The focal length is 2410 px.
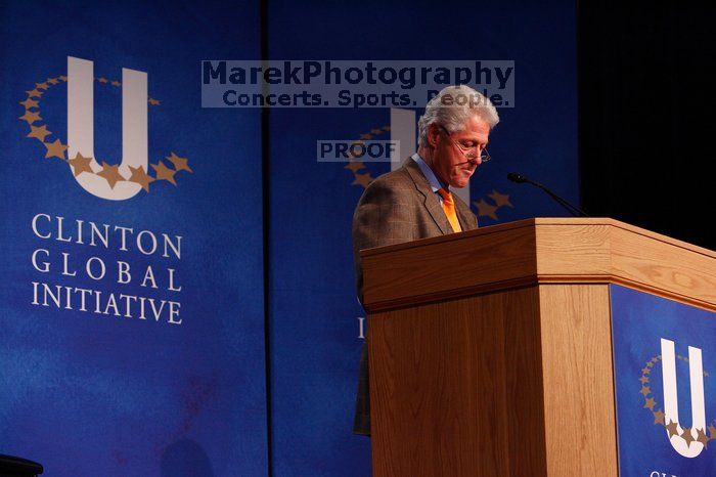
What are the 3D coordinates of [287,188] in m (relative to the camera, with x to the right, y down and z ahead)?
(-0.26, -0.19, 9.03)

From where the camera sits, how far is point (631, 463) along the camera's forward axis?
4.68 metres

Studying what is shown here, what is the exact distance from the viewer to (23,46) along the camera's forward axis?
8.21m

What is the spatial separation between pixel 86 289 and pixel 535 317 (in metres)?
3.60

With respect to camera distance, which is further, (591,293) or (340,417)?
(340,417)

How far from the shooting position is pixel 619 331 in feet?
15.6

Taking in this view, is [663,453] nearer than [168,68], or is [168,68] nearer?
[663,453]

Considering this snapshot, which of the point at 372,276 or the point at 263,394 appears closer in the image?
the point at 372,276

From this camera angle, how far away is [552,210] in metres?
9.39

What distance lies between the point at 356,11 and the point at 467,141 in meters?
2.66

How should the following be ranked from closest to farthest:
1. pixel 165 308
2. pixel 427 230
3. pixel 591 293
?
pixel 591 293 → pixel 427 230 → pixel 165 308

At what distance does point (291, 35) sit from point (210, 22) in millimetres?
377

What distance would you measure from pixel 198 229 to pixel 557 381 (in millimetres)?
4117

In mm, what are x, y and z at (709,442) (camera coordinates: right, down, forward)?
(734, 426, 5043)

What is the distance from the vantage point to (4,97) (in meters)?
8.08

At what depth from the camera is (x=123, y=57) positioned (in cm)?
858

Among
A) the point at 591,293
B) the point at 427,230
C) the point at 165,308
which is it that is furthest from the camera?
the point at 165,308

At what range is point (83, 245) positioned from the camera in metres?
8.12

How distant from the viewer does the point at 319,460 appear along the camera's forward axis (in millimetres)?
8656

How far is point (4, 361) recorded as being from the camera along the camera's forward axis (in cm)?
769

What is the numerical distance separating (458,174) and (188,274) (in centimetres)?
199

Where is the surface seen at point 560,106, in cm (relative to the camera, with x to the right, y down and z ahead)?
(80, -52, 952)

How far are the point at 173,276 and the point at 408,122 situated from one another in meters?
1.30
